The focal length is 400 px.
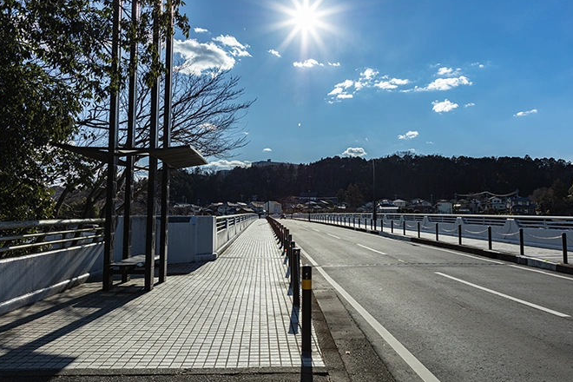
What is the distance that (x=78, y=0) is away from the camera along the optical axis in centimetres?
698

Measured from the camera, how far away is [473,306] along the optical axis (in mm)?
7172

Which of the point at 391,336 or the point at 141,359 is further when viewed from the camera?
the point at 391,336

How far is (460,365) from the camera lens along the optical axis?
4409mm

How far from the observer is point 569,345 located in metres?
5.06

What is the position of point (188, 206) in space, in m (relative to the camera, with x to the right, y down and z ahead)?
(-8.09, 1.26, 33.60)

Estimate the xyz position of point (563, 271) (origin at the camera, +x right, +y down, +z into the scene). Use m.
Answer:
(7.70, 2.23, 11.09)

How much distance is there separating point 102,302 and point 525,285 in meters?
8.90

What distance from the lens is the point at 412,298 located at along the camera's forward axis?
790 cm

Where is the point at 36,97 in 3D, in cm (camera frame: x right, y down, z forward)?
(-423, -158, 687)

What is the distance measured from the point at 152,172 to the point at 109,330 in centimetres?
373

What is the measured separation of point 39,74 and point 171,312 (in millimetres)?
4652

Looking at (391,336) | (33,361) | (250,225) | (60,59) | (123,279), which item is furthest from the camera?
(250,225)

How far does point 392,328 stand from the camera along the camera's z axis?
5.92 metres

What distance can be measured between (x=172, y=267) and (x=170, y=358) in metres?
7.34

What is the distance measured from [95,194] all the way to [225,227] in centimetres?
564

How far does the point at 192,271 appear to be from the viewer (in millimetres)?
10795

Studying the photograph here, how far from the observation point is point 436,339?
5.37m

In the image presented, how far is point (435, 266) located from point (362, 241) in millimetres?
9892

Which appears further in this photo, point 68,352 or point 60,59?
point 60,59

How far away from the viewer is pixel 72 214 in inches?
620

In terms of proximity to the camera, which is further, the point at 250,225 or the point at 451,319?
the point at 250,225

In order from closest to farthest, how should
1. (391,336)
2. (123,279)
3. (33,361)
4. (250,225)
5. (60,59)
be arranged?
(33,361), (391,336), (60,59), (123,279), (250,225)
